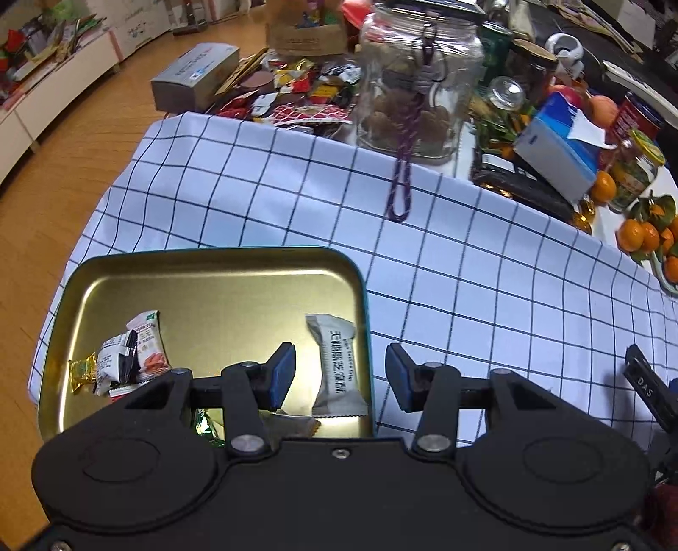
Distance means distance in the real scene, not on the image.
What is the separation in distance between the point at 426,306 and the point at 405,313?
0.021 metres

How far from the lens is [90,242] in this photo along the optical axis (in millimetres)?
295

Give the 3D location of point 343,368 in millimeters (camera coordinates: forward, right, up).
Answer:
(224, 0, -67)

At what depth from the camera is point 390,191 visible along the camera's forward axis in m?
0.281

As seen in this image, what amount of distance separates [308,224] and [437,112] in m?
0.176

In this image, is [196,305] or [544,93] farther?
[544,93]

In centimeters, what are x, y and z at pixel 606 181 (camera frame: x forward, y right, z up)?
(28.9, 34.2, 12.3)

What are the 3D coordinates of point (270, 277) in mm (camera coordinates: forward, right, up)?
(279, -65, -1)

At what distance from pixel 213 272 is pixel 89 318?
0.522 feet

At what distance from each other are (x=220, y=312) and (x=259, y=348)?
49 mm

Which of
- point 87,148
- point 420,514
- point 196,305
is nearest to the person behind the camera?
point 420,514

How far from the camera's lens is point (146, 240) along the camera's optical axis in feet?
0.967

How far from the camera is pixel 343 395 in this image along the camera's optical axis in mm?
217

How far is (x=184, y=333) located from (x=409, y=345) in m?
0.198

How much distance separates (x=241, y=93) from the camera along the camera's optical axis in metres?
0.361

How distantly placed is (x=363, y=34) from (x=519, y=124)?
9.18 inches

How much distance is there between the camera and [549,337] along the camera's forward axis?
255 mm

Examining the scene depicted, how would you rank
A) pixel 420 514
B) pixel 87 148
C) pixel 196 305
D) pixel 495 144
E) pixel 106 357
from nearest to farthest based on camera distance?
pixel 420 514, pixel 106 357, pixel 196 305, pixel 495 144, pixel 87 148

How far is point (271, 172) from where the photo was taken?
0.292 meters

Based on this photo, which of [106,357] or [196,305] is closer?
[106,357]

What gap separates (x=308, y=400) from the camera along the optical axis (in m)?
0.233

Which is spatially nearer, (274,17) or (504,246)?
(504,246)

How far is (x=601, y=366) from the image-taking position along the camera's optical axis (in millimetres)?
237
